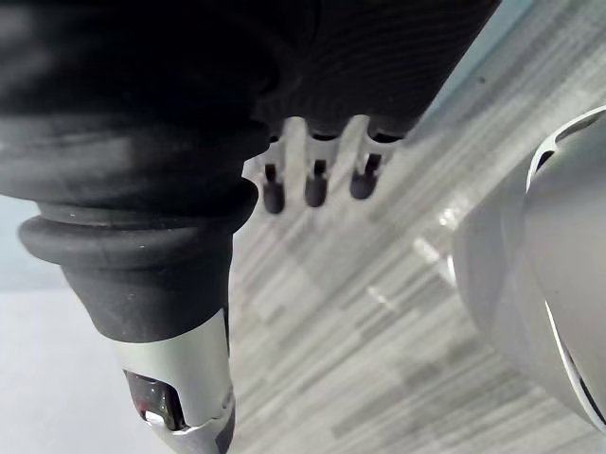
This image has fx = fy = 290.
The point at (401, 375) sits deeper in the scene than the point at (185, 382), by 50.3 centimetres.
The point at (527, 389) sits 44.7 centimetres from the camera.
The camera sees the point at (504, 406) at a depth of 46.3 centimetres.
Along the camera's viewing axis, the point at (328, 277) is 68.4 centimetres out.
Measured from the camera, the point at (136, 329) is 5.4 centimetres away.
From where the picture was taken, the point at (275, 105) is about 7.3 centimetres away.
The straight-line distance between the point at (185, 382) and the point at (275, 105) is 7.1 centimetres.
